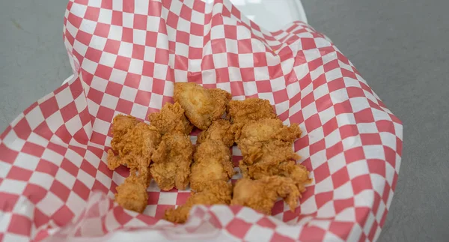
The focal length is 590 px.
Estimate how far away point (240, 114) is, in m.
0.503
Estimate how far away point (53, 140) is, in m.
0.451
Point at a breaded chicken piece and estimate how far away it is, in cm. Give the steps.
Location: (265, 193)
Edges: (233, 195), (298, 192)
Size in pixels = √((298 − 233)² + (195 − 192)²) = 65 px
Actual size ≈ 4.9 cm
Depth = focal length × actual size ÷ size in pixels = 590 × 4.9 ÷ 65 = 44.5 cm
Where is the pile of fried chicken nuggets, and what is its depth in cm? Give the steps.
Location: (208, 153)
Edges: (109, 150), (298, 157)
Size in pixels = √((298 − 109)² + (157 − 150)²) = 189 px
Actual size ≈ 15.2 cm
Depth = focal length × actual size ÷ size in pixels = 590 × 15.2 ÷ 189 = 47.4 cm
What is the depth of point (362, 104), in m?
0.468
